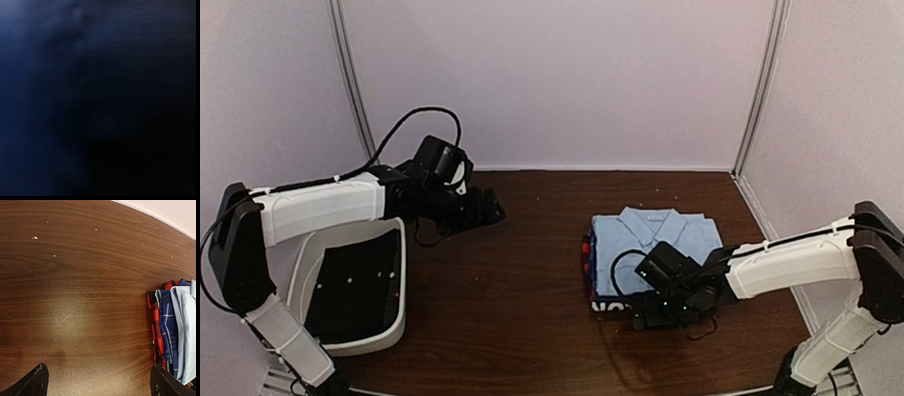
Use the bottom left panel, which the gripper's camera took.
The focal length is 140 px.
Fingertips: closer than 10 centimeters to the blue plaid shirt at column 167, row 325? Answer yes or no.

No

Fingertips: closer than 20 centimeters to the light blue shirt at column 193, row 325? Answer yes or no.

No

